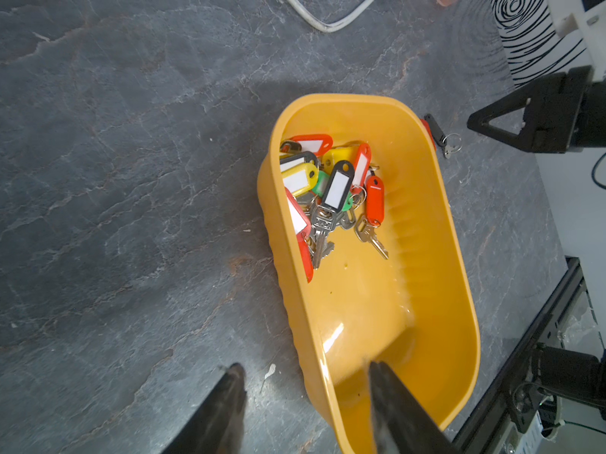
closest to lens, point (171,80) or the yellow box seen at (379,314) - Point (171,80).
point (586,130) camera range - 23.4 centimetres.
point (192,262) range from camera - 18.3 centimetres.
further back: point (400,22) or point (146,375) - Point (400,22).
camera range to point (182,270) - 17.9 centimetres.
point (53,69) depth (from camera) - 16.0 centimetres.
